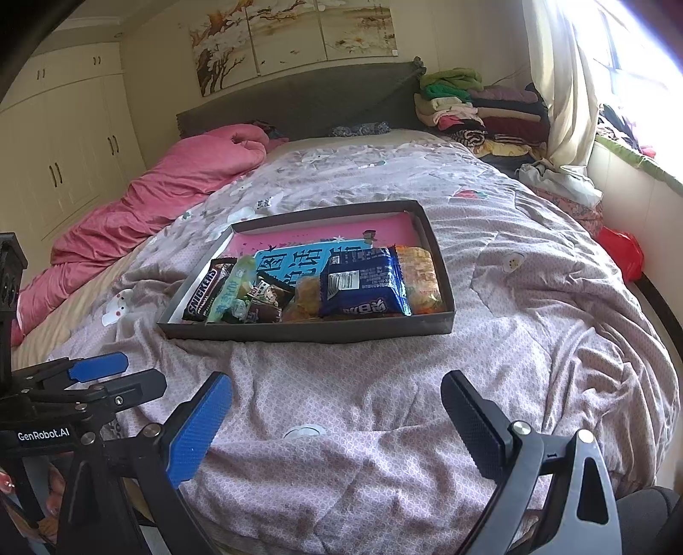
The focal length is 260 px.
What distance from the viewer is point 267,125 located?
1.609m

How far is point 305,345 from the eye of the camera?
0.220 m

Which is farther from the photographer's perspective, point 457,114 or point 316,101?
point 316,101

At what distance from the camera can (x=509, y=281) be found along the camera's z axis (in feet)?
0.825

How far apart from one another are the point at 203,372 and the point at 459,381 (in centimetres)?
22.3

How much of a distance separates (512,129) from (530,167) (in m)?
0.339

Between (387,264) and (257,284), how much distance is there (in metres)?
0.131

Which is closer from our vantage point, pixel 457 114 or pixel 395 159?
pixel 395 159

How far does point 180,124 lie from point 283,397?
271.2cm

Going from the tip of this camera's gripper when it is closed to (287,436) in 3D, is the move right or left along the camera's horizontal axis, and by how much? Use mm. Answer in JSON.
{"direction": "left", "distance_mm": 39}

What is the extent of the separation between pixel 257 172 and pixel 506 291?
890 mm

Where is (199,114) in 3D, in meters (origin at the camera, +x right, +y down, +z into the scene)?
(-1.264, -1.674, 1.694)

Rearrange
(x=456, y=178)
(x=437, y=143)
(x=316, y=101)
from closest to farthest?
(x=456, y=178) → (x=437, y=143) → (x=316, y=101)

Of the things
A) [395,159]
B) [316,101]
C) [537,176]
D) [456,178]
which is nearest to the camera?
[456,178]

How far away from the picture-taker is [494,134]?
1214mm

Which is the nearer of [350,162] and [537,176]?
[350,162]

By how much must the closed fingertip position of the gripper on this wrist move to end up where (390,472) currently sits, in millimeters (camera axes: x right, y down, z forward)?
(31, 72, 5)

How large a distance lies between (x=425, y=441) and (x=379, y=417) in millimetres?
39

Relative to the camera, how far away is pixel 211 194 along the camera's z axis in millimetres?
759

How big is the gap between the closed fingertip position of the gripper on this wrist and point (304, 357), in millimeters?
93

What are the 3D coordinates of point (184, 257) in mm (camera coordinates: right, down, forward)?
(-248, -66, 367)

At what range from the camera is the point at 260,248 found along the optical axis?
37.9 cm

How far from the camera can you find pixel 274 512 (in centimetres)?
12.3

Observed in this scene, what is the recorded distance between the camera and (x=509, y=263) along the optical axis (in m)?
0.247

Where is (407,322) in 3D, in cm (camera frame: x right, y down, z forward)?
(5.3, 1.9, 19.5)

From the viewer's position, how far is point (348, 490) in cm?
13.2

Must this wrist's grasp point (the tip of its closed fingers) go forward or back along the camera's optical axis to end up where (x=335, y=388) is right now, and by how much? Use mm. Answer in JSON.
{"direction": "forward", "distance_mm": 72}
